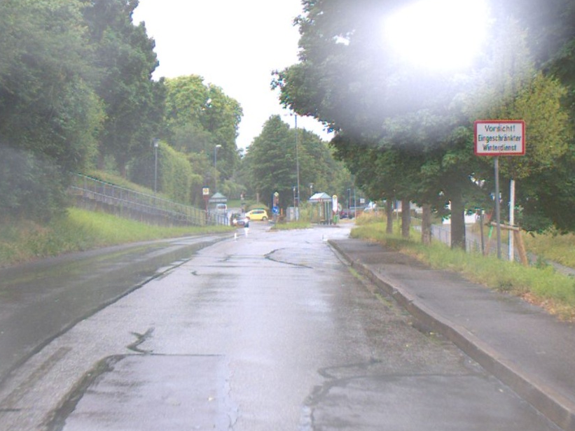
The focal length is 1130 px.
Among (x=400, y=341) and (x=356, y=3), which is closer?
(x=400, y=341)

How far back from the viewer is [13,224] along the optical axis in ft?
92.9

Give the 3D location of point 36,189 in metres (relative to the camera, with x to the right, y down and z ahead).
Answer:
(-6.72, -0.66, 29.97)

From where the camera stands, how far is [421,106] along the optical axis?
30.6 meters

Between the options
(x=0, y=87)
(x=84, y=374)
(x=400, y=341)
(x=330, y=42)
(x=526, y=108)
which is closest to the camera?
(x=84, y=374)

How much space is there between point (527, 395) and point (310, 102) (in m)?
25.5

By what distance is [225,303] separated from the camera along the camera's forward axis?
1374cm

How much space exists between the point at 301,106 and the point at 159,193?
1579 inches

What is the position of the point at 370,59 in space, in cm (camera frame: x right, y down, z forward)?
(219, -394, 2986)

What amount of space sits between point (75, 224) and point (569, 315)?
951 inches

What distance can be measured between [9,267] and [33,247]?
3.62 meters

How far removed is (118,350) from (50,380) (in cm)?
167

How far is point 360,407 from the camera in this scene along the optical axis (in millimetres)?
7421

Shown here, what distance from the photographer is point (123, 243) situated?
37.3m

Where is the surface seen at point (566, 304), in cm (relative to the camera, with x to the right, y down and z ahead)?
(306, 93, 1262)

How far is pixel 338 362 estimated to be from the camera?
928cm

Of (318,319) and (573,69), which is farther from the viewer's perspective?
(573,69)

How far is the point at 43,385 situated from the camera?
7953mm

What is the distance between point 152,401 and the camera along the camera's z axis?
7.37 meters

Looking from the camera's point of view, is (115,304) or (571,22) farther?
(571,22)

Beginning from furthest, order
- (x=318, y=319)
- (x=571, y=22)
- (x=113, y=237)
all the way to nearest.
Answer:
(x=113, y=237) > (x=571, y=22) > (x=318, y=319)

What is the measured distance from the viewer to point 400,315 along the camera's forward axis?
13.1 meters

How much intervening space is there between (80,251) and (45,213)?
2.05 metres
